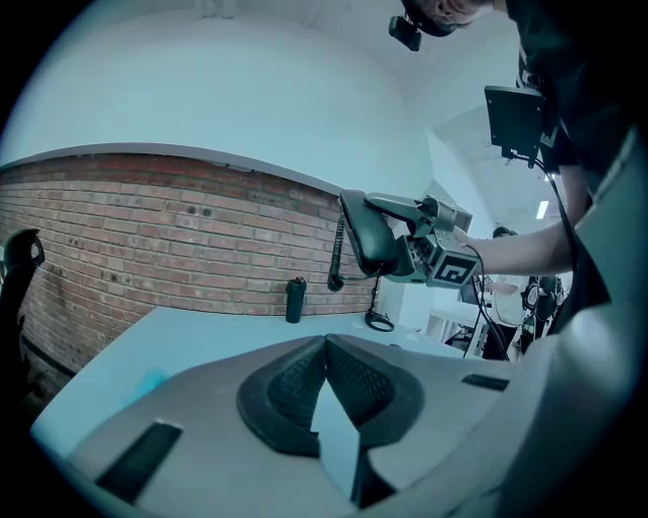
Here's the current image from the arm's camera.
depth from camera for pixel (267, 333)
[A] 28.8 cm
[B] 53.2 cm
B
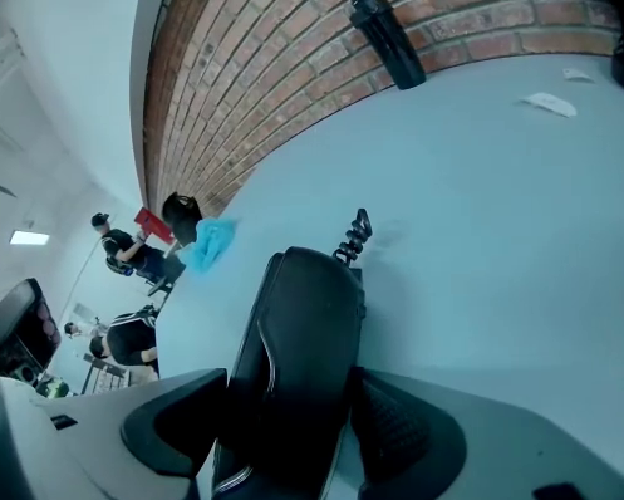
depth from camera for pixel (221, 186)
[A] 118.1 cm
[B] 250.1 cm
A
